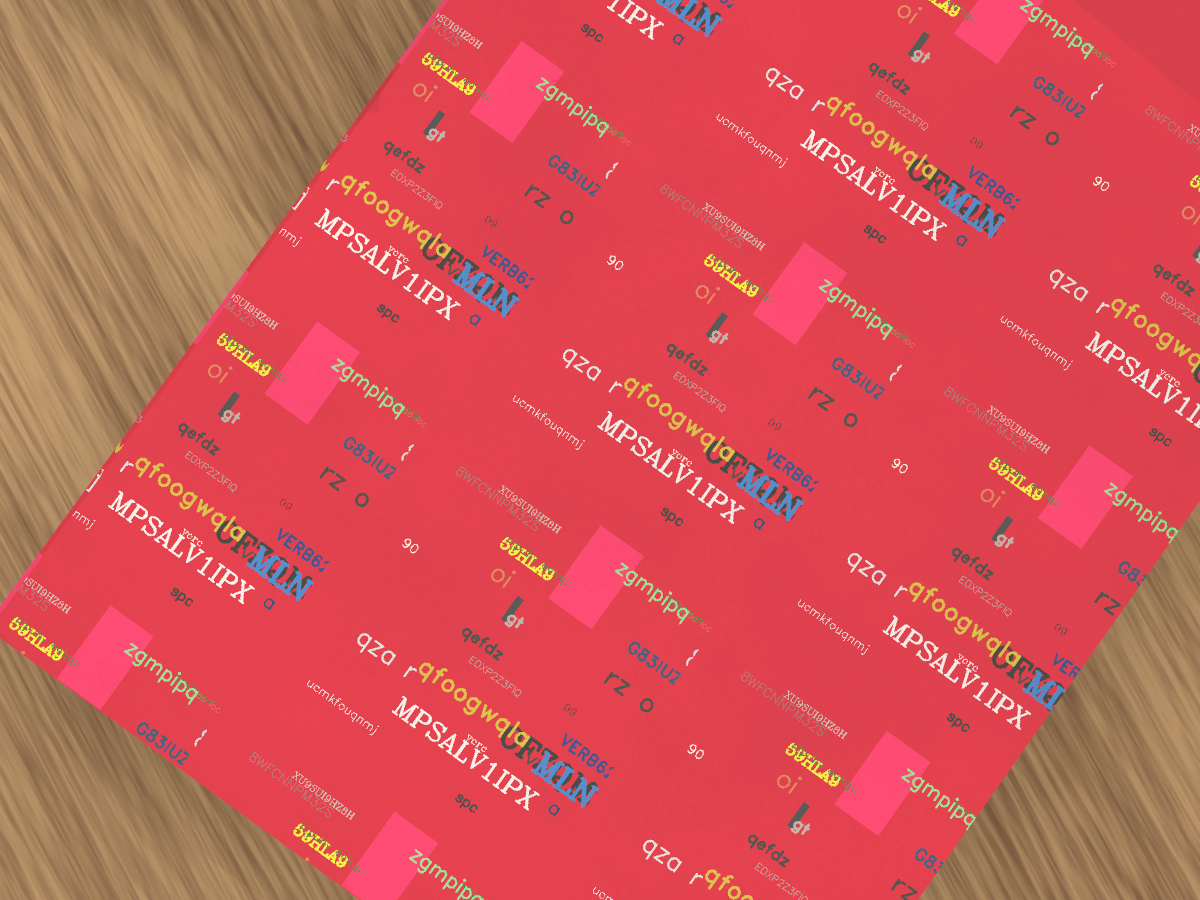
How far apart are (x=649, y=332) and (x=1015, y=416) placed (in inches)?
2.68

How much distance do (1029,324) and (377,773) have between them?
0.143m

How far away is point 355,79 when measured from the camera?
0.538 meters

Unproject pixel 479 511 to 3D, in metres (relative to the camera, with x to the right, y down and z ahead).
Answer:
(-0.022, 0.011, 0.511)

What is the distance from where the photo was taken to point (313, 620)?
1.674ft

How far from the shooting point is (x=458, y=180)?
20.28 inches

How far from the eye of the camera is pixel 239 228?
53.6 centimetres

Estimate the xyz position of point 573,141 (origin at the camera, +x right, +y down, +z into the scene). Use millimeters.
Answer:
(-5, -56, 515)

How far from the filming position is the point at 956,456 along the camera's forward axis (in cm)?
51.2

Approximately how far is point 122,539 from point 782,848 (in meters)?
0.131

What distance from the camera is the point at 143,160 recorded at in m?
0.537

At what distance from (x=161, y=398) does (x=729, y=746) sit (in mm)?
120

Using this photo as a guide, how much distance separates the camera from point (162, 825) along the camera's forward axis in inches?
20.83

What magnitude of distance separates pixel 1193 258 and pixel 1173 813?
104mm

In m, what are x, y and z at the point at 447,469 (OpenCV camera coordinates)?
(-0.028, 0.004, 0.512)

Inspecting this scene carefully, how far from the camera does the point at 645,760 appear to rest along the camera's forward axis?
0.509 m

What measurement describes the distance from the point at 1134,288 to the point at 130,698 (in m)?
0.196

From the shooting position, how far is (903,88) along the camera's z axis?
51.6cm
